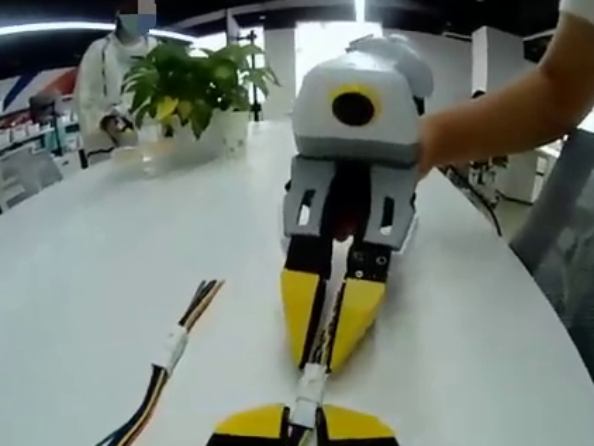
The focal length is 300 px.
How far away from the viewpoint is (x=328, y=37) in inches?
194.93

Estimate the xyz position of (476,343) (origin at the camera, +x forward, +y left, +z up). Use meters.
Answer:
(0.156, -0.118, -0.075)

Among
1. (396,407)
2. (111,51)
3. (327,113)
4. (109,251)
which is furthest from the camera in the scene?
(111,51)

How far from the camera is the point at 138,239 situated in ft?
1.022

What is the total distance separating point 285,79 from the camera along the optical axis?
5.397 metres

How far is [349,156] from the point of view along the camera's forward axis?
18.6 centimetres

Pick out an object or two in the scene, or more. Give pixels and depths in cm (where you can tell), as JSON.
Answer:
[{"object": "white table", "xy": [28, 341]}, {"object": "potted plant", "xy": [197, 89], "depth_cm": 58.5}, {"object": "spare multicoloured cable", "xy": [161, 372]}]

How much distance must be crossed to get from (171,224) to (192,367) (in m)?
0.231

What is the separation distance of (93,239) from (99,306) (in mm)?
167

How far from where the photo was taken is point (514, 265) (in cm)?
24.1

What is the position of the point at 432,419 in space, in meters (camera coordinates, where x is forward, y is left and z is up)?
(0.112, -0.068, -0.095)

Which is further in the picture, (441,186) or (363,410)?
(441,186)

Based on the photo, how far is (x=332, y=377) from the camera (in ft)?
0.473

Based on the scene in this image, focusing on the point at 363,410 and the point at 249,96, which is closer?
the point at 363,410

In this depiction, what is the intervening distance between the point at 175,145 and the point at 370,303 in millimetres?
630

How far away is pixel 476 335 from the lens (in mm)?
163

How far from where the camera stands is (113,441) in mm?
98

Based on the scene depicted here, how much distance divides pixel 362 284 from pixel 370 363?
0.162ft
